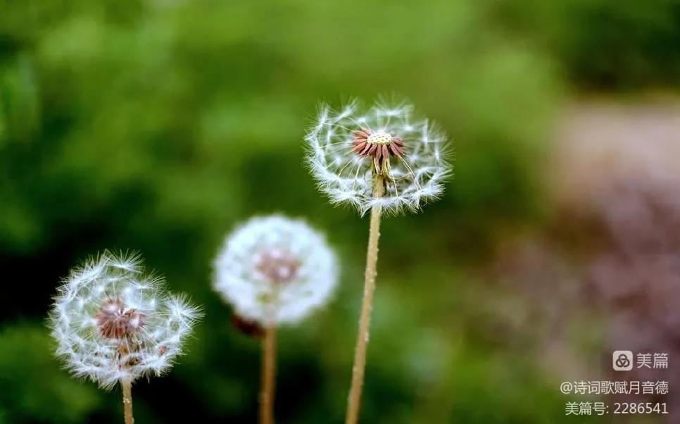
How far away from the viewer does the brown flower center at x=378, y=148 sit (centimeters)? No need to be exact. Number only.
33

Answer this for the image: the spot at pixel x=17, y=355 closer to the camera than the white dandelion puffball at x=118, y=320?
no

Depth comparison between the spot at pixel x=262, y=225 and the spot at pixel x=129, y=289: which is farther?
spot at pixel x=262, y=225

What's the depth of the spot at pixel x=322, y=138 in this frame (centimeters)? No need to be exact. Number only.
38

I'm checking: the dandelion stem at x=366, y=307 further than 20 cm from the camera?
yes

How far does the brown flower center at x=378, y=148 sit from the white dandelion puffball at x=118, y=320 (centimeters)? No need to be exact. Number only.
9

